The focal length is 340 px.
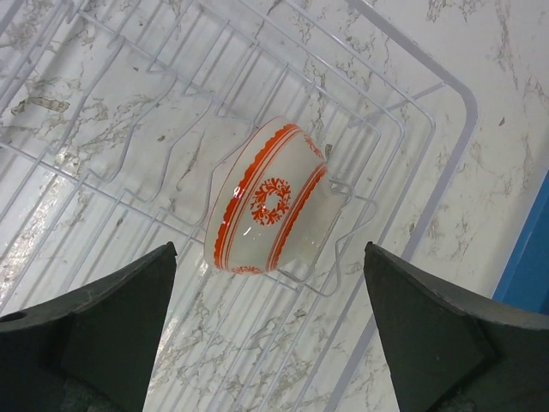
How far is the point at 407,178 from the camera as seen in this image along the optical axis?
0.358 m

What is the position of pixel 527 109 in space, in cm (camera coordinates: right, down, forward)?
(30.8, -11.8, 40.1)

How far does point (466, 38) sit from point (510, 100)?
94mm

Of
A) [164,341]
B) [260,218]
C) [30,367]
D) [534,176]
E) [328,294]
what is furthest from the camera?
[534,176]

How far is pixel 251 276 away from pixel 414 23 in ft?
1.020

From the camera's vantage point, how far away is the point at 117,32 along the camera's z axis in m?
0.270

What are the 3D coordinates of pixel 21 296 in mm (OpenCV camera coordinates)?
(-198, 71, 261)

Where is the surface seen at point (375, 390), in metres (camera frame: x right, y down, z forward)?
(0.111, 0.198, 0.360)

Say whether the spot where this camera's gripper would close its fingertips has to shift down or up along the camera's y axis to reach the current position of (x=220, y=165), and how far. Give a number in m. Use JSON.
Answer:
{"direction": "up", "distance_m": 0.058}

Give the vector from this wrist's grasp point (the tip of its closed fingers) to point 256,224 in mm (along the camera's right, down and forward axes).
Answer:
(-7, -11, 35)

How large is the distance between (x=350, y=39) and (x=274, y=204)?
0.234 metres

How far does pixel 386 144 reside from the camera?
34.8 centimetres

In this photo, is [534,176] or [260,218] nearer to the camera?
[260,218]

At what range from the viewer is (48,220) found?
264mm

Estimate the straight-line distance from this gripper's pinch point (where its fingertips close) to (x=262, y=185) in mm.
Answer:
45

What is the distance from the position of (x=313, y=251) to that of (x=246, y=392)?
0.640ft

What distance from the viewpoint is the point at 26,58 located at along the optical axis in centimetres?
25.3

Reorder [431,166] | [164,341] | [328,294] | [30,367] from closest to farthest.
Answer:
[30,367], [164,341], [328,294], [431,166]

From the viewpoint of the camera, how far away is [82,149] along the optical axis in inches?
10.55

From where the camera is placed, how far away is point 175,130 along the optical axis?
28.7cm

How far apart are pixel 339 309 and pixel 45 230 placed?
274 mm

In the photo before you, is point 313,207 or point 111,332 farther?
point 313,207

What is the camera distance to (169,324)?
0.966 feet

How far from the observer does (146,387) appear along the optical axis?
0.383 feet

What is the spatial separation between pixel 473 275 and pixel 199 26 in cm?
39.5

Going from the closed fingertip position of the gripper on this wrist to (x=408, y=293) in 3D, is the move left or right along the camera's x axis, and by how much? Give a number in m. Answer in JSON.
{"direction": "right", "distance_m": 0.043}

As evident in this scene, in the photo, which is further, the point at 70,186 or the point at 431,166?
the point at 431,166
